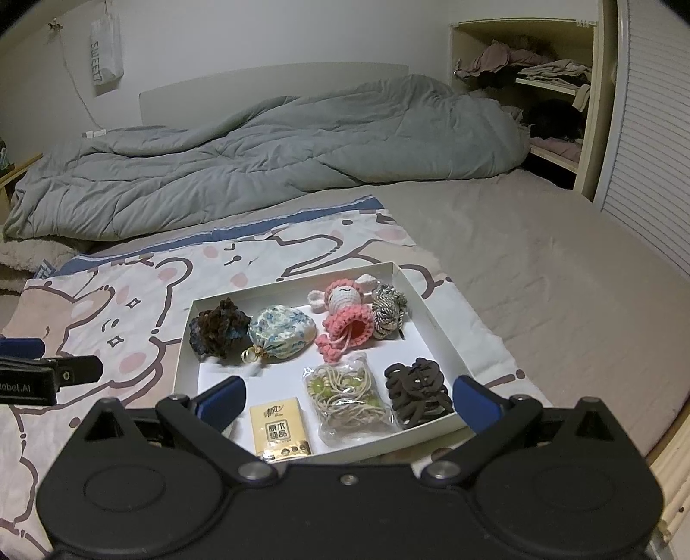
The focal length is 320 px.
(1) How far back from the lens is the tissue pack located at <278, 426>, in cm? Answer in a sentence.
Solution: The camera is separated from the tissue pack located at <278, 426> by 30.0 centimeters.
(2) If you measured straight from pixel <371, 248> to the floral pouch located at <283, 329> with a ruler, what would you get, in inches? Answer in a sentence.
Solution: The direct distance between pixel <371, 248> and the floral pouch located at <283, 329> works out to 10.1 inches.
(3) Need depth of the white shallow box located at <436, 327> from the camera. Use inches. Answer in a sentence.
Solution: Measured from the camera, the white shallow box located at <436, 327> is 15.0 inches away.
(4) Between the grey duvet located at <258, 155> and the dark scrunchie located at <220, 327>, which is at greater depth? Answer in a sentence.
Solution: Depth comparison of the grey duvet located at <258, 155> and the dark scrunchie located at <220, 327>: the farther is the grey duvet.
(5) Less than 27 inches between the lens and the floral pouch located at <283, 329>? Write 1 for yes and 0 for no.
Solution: 1
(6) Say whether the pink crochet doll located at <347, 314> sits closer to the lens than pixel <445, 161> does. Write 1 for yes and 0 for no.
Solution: 1
